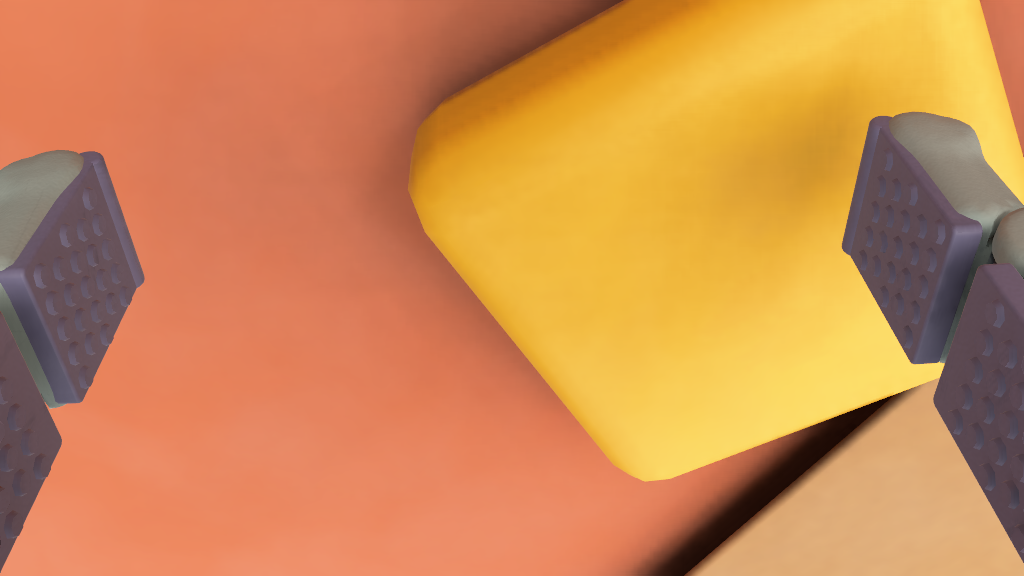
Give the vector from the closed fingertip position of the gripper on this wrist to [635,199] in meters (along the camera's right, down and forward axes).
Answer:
(0.024, -0.002, 0.022)

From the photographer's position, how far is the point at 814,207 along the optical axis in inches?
6.42

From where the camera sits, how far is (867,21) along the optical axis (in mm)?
142

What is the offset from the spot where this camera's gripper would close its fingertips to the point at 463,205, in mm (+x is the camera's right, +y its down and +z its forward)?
(-5, -1, 23)

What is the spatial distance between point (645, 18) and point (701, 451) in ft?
0.307

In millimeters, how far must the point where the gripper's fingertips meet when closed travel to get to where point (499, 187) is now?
21

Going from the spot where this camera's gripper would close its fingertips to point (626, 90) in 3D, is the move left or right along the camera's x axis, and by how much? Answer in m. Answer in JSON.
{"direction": "right", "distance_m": 0.021}

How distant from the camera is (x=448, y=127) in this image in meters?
0.167

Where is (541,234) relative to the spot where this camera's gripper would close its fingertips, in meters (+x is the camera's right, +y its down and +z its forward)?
(0.008, 0.004, 0.026)

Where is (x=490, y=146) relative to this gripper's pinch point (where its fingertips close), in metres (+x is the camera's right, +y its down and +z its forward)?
(0.000, -0.010, 0.020)

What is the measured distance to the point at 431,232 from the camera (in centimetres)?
17.0

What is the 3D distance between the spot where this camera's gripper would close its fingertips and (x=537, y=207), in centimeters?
2.3

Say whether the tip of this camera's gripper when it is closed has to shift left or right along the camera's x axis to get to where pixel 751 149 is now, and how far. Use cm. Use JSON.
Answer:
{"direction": "right", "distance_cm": 4.2}

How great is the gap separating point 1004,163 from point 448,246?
0.314 ft

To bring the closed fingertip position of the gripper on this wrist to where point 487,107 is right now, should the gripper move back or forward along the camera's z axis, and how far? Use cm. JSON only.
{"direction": "forward", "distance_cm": 2.5}

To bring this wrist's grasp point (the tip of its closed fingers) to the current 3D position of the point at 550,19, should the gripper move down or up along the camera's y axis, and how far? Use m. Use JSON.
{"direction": "up", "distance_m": 0.037}

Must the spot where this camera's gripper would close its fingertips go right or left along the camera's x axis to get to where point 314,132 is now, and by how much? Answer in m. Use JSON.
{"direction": "left", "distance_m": 0.036}

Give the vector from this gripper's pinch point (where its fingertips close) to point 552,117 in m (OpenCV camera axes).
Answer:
(0.010, -0.015, 0.017)

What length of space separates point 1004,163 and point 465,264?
0.094 meters

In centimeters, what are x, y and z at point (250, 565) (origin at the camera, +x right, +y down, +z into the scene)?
(-7.8, 8.3, 28.4)
